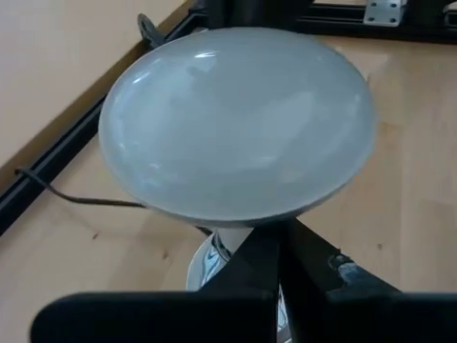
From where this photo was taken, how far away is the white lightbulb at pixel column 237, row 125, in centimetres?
10.0
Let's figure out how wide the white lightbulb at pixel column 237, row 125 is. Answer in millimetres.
91
